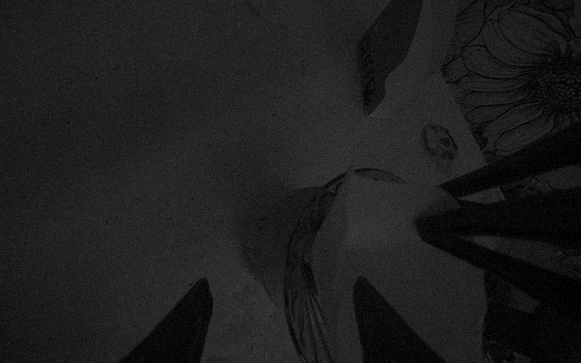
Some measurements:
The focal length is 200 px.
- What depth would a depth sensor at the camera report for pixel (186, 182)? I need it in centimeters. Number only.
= 23.4
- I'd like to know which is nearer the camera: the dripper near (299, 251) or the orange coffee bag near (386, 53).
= dripper
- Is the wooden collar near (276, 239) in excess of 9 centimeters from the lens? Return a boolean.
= True
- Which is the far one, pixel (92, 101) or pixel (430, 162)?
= pixel (430, 162)
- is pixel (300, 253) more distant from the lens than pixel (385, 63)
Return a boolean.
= False
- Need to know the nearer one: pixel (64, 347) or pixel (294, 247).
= pixel (294, 247)
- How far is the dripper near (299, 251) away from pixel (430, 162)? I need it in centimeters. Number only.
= 40.3
